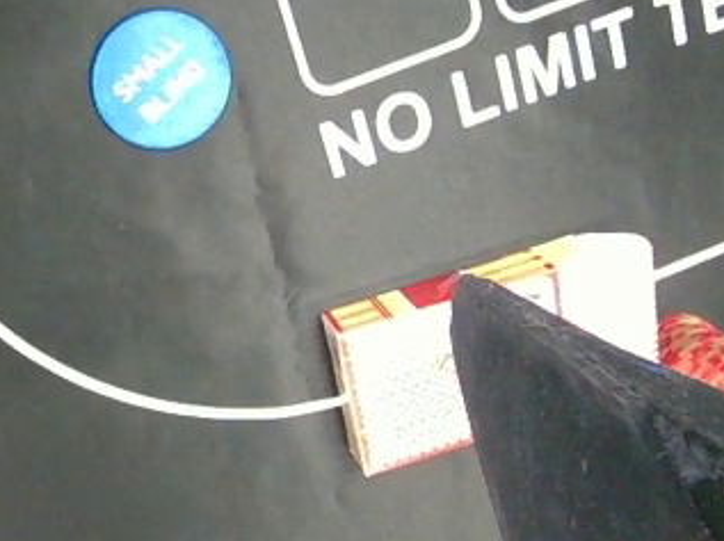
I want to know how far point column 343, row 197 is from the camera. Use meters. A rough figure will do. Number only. 0.35
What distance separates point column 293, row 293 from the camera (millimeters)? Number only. 353
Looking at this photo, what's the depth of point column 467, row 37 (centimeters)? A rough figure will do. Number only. 34
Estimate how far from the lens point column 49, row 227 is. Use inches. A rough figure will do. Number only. 12
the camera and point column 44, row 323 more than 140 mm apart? Yes.
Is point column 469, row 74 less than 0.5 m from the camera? Yes.
